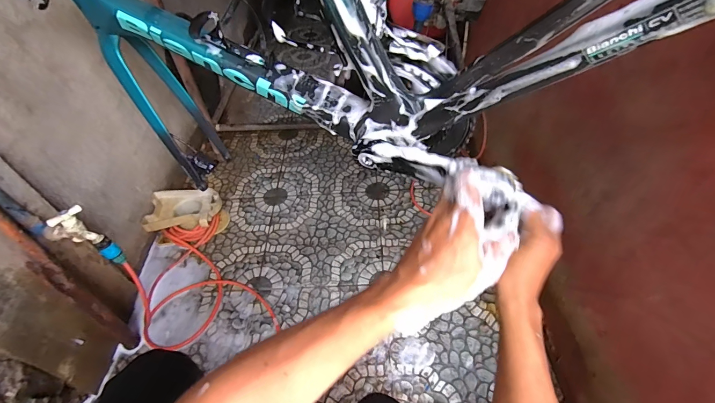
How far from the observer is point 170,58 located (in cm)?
115.8

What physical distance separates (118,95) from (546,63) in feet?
3.890

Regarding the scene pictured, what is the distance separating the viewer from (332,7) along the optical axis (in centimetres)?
36.7

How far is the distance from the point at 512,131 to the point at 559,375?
672 millimetres

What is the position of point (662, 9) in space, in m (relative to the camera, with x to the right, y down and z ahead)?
(0.181, -0.114, 0.202)

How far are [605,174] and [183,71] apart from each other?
4.288 ft

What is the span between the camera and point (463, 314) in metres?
0.968

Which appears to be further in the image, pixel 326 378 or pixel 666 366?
pixel 666 366

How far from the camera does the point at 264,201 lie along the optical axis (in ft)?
4.266

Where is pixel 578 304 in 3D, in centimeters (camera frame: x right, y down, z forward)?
(49.4, 22.9, 76.1)

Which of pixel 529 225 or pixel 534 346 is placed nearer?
pixel 534 346

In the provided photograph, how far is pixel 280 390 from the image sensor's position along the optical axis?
0.297m

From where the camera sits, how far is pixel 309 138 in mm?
1532

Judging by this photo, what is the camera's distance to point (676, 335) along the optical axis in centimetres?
53.2

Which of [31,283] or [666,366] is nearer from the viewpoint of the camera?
[666,366]

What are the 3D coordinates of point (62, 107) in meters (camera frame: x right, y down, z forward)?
(-0.748, -0.239, 0.864)

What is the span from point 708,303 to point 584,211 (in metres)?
0.287

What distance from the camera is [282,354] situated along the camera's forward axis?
303 millimetres

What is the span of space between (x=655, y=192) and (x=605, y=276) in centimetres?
21.4

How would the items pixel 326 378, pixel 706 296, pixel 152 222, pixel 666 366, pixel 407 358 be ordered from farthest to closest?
pixel 152 222 > pixel 407 358 > pixel 666 366 > pixel 706 296 > pixel 326 378

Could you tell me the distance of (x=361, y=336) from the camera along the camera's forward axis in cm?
29.9

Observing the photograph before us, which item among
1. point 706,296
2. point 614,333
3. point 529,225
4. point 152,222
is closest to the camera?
point 529,225

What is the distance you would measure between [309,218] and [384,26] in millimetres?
901
